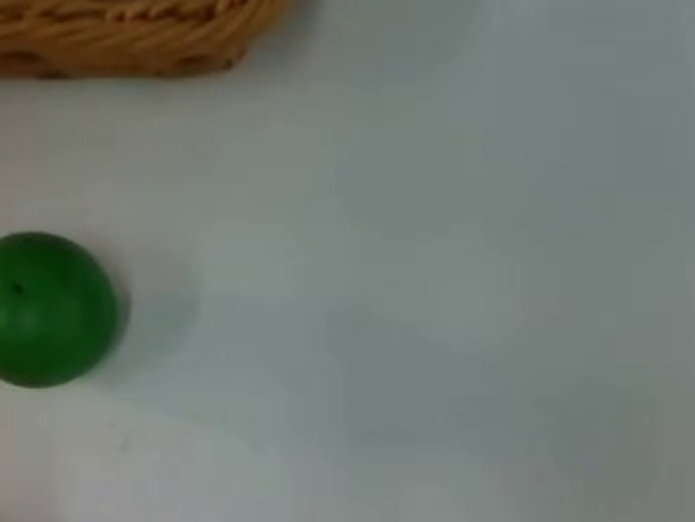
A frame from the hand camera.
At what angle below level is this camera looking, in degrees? 68
